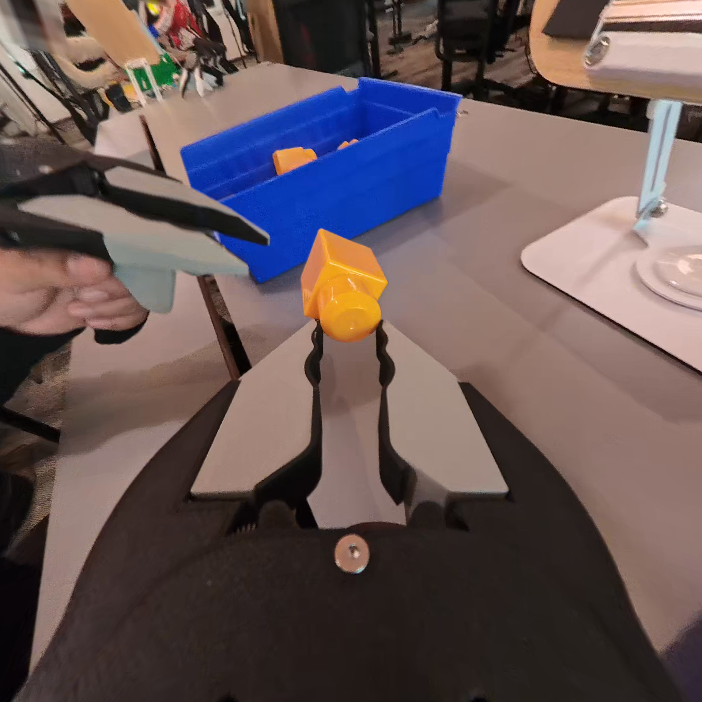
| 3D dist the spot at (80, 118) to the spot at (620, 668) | 473.5 cm |
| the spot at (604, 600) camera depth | 4.8 cm |
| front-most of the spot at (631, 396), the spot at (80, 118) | the spot at (631, 396) |
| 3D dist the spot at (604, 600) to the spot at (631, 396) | 20.9 cm |
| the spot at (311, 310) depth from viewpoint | 14.0 cm |
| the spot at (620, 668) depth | 3.9 cm |
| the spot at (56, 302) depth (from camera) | 19.8 cm |
